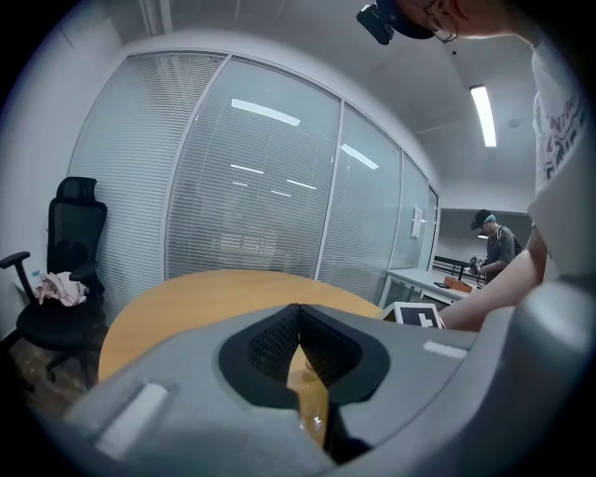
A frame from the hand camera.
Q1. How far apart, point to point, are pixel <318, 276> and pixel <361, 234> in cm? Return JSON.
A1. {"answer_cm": 58.7}

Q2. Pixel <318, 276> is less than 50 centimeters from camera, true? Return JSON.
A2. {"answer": false}

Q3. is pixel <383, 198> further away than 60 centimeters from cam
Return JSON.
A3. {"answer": true}

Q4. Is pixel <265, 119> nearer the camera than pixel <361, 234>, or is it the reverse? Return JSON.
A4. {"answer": "pixel <265, 119>"}

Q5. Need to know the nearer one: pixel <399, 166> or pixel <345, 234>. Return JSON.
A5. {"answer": "pixel <345, 234>"}

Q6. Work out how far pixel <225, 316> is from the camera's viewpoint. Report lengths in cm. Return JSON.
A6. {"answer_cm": 38.3}

